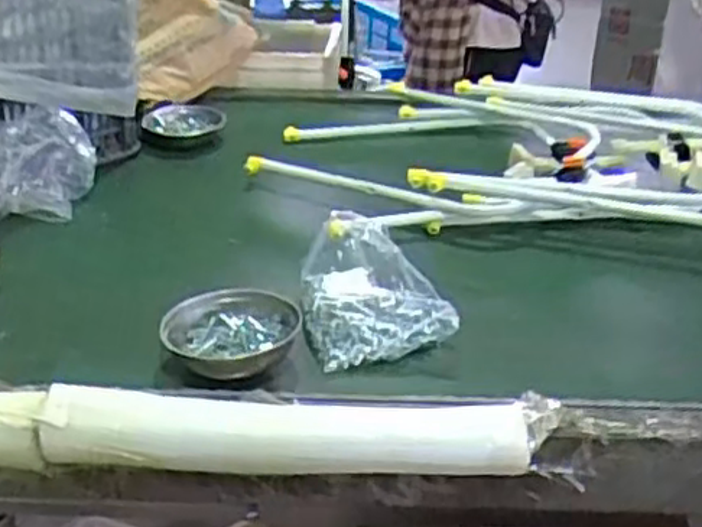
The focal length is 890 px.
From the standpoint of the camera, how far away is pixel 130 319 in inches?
47.02

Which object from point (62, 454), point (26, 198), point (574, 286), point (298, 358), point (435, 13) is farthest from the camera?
point (435, 13)

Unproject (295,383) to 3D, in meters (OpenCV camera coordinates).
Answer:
(-0.063, 0.135, 1.002)

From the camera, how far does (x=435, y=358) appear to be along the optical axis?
108.1cm

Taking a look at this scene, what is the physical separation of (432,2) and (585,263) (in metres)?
1.384

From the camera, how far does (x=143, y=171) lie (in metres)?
1.553

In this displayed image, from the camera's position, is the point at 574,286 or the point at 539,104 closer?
the point at 574,286

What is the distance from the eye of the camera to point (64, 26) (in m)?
1.369

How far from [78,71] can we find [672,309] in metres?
0.962

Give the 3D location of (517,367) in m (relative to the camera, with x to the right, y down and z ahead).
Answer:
(0.209, 0.130, 1.109)

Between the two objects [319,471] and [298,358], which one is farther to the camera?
[298,358]

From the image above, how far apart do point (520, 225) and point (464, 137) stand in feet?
1.485

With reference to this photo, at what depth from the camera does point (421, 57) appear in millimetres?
2630

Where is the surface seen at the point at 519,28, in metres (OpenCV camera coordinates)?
(0.504, -0.704, 2.694)

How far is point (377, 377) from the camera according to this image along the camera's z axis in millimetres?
1013

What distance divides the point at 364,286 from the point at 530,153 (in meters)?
0.662

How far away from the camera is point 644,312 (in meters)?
1.193

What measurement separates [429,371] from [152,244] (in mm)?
502

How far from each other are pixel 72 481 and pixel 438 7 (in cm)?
189.1

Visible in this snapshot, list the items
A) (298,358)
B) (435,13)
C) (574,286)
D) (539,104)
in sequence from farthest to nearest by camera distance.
(435,13) → (539,104) → (574,286) → (298,358)

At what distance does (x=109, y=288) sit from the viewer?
122.6cm

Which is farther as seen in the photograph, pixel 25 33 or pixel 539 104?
pixel 539 104

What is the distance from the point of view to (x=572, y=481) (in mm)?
932
